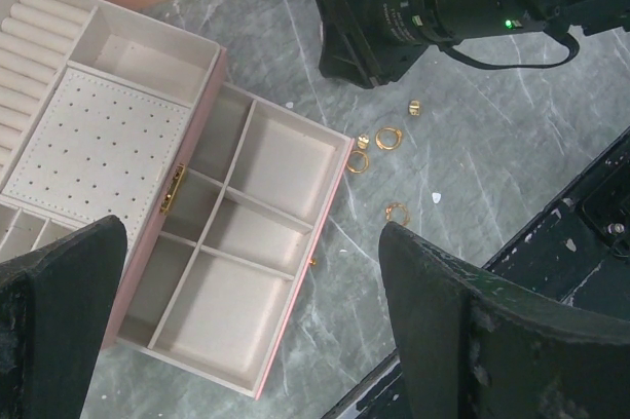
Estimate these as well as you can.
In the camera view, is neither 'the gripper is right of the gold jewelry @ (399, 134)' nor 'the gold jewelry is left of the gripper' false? No
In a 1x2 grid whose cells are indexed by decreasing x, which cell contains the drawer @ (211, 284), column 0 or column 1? Column 1
